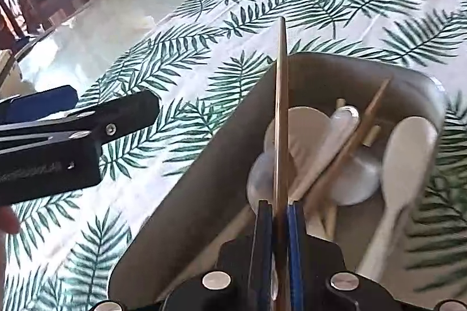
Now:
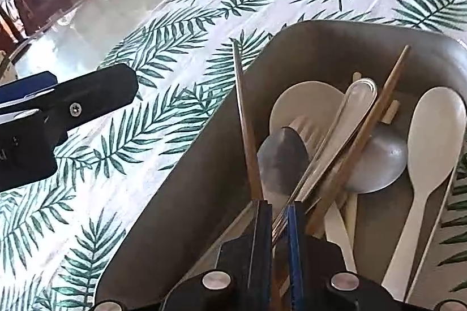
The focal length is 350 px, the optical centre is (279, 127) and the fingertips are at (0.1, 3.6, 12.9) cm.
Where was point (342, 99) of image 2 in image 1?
[328, 123]
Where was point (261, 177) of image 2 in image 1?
[254, 188]
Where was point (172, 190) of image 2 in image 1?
[176, 197]
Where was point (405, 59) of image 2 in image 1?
[385, 91]
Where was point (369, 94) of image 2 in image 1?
[352, 120]
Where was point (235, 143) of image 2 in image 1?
[233, 158]
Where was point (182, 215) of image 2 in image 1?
[182, 220]
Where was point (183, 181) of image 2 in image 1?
[186, 189]
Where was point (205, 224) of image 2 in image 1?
[201, 229]
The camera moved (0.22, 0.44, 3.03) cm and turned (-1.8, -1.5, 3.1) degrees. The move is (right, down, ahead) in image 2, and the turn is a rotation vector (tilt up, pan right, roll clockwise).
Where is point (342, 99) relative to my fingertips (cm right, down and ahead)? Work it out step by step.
Same point in image 1: (328, 123)
Lens distortion: too large to triangulate
Depth by eye ≈ 19.2 cm
Right of the camera = (x - centre x) * depth / focal length = (342 - 279) * 19.2 / 350 = 3.5 cm
Down from the camera = (y - centre y) * depth / focal length = (99 - 127) * 19.2 / 350 = -1.5 cm
From the fingertips = (right, down, depth) - fingertips = (3.5, -1.5, 19.2) - (0.1, 3.6, 12.9) = (3.4, -5.1, 6.3) cm
Is that point where the fingertips would close? no
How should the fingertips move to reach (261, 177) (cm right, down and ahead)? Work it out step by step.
Same point in image 1: (254, 188)
Lens distortion: small
With the camera's turn undone = (254, 188) rotated by (1.8, 1.5, -3.1) degrees = (266, 178)
Parallax in x = 266 - 261 = 5 px, too small to triangulate
Depth by eye ≈ 16.9 cm
Right of the camera = (x - centre x) * depth / focal length = (261 - 279) * 16.9 / 350 = -0.9 cm
Down from the camera = (y - centre y) * depth / focal length = (177 - 127) * 16.9 / 350 = 2.4 cm
From the fingertips = (right, down, depth) - fingertips = (-0.9, 2.4, 16.9) - (0.1, 3.6, 12.9) = (-1.0, -1.2, 4.0) cm
Is that point where the fingertips would close? no
